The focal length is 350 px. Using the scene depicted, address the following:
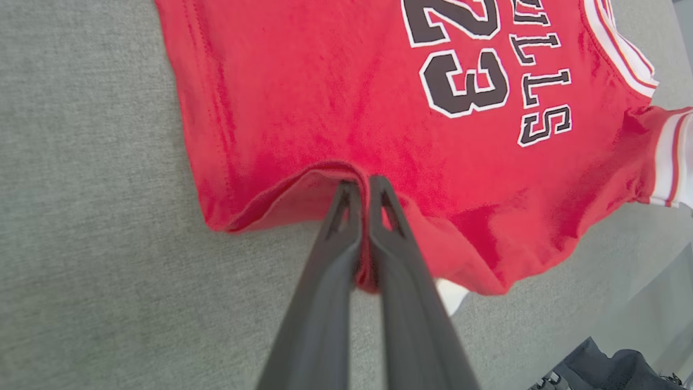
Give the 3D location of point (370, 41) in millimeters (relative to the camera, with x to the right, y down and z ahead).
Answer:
(14, -91, 197)

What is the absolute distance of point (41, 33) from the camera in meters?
0.138

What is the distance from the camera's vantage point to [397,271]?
0.238 feet

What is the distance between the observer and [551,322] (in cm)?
26.8

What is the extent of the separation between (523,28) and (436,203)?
0.164 meters

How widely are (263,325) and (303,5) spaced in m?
0.166

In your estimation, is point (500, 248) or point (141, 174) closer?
point (141, 174)

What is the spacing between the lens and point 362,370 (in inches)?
7.61

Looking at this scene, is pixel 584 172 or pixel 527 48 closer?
pixel 527 48

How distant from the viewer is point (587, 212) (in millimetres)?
246

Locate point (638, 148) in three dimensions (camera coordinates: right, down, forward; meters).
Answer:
(0.244, -0.038, 0.263)

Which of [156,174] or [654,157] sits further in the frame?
[654,157]

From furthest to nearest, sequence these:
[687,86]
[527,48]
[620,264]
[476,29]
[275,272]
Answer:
[687,86]
[620,264]
[527,48]
[476,29]
[275,272]

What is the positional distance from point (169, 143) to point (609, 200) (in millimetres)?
300

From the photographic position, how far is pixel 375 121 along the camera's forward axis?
7.71 inches

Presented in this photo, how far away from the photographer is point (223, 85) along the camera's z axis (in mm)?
161

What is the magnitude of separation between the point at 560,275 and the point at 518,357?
0.234ft

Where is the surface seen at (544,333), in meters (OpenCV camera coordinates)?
(0.154, 0.109, 0.265)

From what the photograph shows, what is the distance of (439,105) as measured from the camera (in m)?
0.215

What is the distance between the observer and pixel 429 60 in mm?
212

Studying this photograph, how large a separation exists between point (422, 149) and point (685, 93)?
42.9 centimetres

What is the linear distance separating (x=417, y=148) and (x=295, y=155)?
0.254 feet

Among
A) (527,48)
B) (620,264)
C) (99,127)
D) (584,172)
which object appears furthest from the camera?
(620,264)
